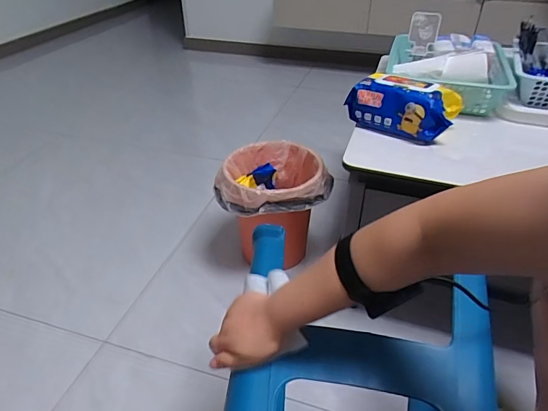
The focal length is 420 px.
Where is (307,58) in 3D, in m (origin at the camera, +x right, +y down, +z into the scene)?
(0.199, -0.870, 2.453)

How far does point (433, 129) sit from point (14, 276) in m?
1.082

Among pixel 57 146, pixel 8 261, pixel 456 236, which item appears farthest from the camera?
pixel 57 146

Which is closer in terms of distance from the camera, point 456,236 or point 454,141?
point 456,236

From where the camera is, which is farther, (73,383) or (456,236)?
(73,383)

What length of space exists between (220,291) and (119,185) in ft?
2.177

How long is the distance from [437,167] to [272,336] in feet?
2.007

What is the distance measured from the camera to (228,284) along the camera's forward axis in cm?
100.7

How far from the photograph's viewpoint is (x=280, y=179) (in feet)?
3.556

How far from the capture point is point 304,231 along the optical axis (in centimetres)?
105.3

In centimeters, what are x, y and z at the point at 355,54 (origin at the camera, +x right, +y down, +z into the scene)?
(47.0, -87.0, 239.5)

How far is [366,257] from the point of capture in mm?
411

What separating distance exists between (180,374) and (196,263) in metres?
0.314

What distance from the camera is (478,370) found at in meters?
0.505

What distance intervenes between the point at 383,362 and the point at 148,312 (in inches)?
24.94

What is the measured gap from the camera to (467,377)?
497 mm

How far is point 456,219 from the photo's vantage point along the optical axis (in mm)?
361

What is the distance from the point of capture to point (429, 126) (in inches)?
29.87

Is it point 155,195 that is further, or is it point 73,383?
point 155,195

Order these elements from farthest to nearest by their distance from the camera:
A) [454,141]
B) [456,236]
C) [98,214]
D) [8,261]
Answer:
1. [98,214]
2. [8,261]
3. [454,141]
4. [456,236]

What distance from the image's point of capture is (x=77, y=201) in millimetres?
1391

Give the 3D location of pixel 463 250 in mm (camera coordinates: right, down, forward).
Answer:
(168, 40, 369)

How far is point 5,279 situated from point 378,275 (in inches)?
41.50
